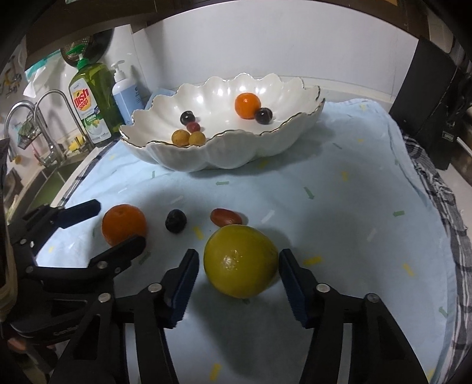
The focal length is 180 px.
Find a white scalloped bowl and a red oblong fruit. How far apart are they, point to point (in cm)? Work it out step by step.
White scalloped bowl: at (230, 154), depth ≈ 14.8 cm
Red oblong fruit: at (226, 217), depth ≈ 15.2 cm
Difference in the image plane ≈ 5.3 cm
Depth difference = 15.2 - 14.8 = 0.4 cm
Straight-line distance = √(difference in the image plane² + depth difference²) = √(5.3² + 0.4²) = 5.3 cm
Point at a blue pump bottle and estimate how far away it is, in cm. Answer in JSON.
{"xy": [127, 92], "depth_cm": 29.5}
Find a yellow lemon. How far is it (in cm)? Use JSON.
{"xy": [240, 260], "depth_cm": 9.4}
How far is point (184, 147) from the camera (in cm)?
14.0
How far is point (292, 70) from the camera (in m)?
0.290
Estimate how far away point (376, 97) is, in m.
0.267
